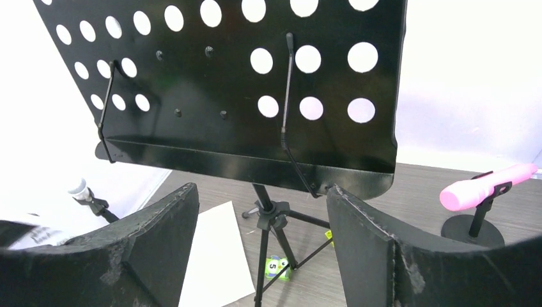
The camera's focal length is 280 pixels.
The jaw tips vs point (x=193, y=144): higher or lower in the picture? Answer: lower
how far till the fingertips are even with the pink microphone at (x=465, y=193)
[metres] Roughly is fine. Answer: 0.15
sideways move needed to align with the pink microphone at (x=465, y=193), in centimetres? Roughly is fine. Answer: right 31
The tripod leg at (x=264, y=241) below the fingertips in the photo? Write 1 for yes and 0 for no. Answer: 1
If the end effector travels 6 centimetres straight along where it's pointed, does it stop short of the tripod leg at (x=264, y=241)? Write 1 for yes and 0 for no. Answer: 1
